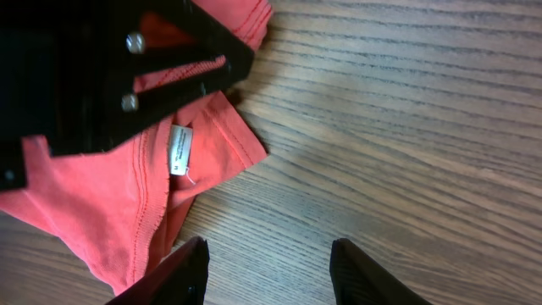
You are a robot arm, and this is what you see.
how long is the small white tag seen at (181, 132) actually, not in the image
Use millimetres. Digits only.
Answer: 33
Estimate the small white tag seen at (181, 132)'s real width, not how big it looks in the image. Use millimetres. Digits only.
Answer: 14
